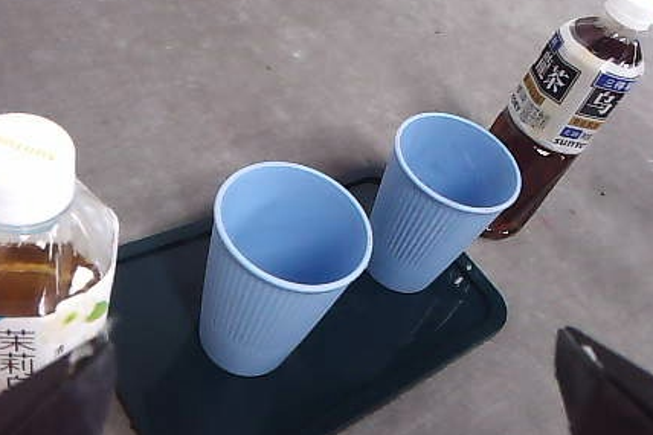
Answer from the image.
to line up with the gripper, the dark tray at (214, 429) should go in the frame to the right.
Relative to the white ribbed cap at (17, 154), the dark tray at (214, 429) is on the right in the image.
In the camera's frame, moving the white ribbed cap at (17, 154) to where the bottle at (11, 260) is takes 0.7 cm to the left, 3.1 cm down and 1.1 cm forward.
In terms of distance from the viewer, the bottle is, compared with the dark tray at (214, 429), closer.
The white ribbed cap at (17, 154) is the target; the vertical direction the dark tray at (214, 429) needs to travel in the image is up.
